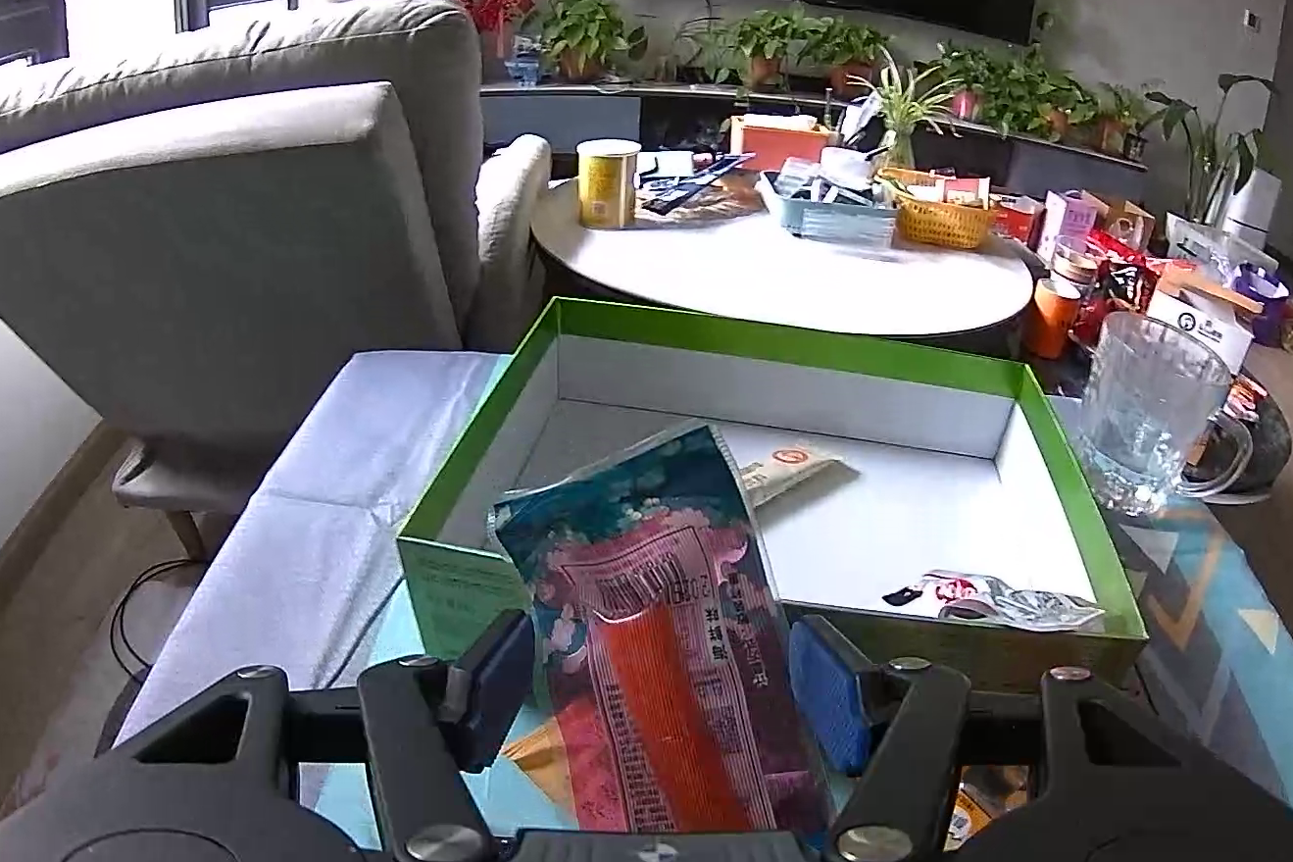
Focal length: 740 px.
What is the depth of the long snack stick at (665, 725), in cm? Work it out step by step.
Real size ≈ 1.3 cm
Edge pixels: (638, 735), (701, 712)
Apparent size = √((701 − 638)² + (735 − 712)²) = 67 px
Depth = focal length × real size / apparent size = 740 × 1.3 / 67 = 14.4 cm
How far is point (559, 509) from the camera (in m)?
0.141
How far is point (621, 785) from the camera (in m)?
0.138
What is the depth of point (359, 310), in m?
0.639
